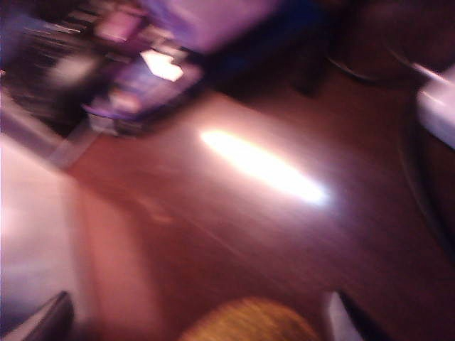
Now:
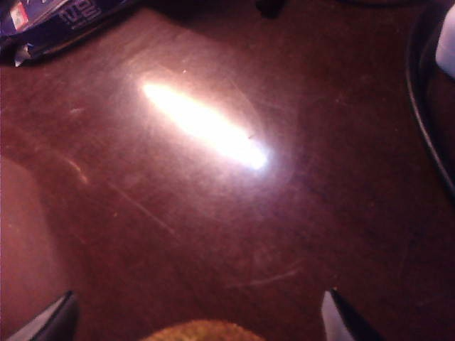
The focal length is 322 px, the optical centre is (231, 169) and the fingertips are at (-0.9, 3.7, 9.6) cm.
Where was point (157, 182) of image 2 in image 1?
[220, 216]
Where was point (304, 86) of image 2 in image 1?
[331, 147]
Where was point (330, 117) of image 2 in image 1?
[348, 168]
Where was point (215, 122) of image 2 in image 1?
[263, 173]
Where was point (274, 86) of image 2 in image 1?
[308, 147]
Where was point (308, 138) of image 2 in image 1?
[330, 184]
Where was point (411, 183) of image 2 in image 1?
[406, 216]
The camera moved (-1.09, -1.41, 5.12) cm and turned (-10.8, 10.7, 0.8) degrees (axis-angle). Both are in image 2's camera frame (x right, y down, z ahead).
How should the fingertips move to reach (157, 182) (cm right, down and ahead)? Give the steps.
Match in image 1: (220, 216)
Lens distortion: small
Corrected for the turn = (220, 216) rotated by (10.8, -10.7, -0.8) degrees = (159, 156)
Disparity in y = 156 - 182 = -26 px
Pixels from centre = 156 - 169 = -13 px
Depth = (focal length * move down - pixels from centre * move ahead) / disparity = (322 * (-1.41) - (-13) * 5.12) / (-26) = (-454.02 - (-66.56)) / (-26) = -387.46 / (-26) = 14.9 cm
Right of the camera = (x - centre x) * depth / focal length = (157 - 231) * 14.9 / 322 = -3.4 cm
Down from the camera = (y - centre y) * depth / focal length = (182 - 169) * 14.9 / 322 = 0.6 cm
Offset = (right, down, depth) - fingertips = (-3.4, 0.6, 14.9) - (-0.9, 3.7, 9.6) = (-2.5, -3.1, 5.3) cm
Would closing now pinch that exact spot? no
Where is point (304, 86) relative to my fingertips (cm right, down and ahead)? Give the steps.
Match in image 1: (331, 147)
Lens distortion: small
Corrected for the turn = (331, 147) rotated by (10.8, -10.7, -0.8) degrees = (269, 85)
Disparity in x = 269 - 304 = -35 px
Pixels from centre = 269 - 231 = 38 px
Depth = (focal length * move right - pixels from centre * move ahead) / disparity = (322 * (-1.09) - 38 * 5.12) / (-35) = (-350.98 - 194.56) / (-35) = -545.54 / (-35) = 15.6 cm
Right of the camera = (x - centre x) * depth / focal length = (304 - 231) * 15.6 / 322 = 3.5 cm
Down from the camera = (y - centre y) * depth / focal length = (86 - 169) * 15.6 / 322 = -4.0 cm
Offset = (right, down, depth) - fingertips = (3.5, -4.0, 15.6) - (-0.9, 3.7, 9.6) = (4.4, -7.7, 6.0) cm
Would closing now pinch that exact spot? no
